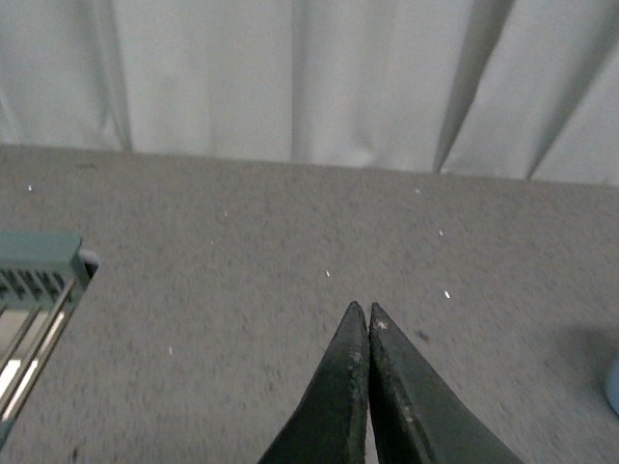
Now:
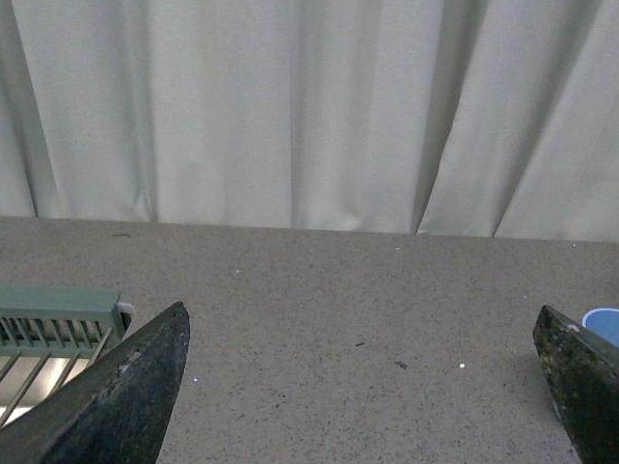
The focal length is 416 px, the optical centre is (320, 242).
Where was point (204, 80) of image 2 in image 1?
out of view
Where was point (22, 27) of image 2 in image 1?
out of view
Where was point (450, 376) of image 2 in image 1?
[480, 351]
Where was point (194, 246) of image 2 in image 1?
[175, 182]
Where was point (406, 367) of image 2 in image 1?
[427, 339]
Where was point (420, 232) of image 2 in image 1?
[444, 170]
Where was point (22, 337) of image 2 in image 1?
out of view
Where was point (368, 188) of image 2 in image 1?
[385, 115]
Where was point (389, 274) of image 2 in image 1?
[408, 222]
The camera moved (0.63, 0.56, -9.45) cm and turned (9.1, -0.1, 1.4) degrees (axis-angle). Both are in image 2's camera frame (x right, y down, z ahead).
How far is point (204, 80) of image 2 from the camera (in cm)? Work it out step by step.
Match in image 1: out of view, so can't triangulate
Depth ≈ 52.7 cm
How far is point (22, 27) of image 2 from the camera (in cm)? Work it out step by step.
Match in image 1: out of view, so can't triangulate
Depth ≈ 48.2 cm
